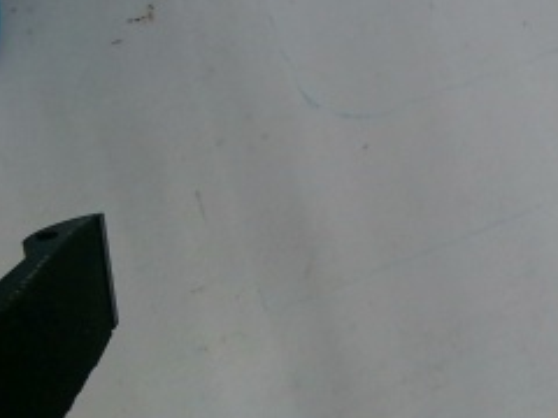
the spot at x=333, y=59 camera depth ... 25.1 cm
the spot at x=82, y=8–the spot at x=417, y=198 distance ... 18.9 cm
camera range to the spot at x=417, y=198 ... 24.9 cm
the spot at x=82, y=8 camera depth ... 24.6 cm
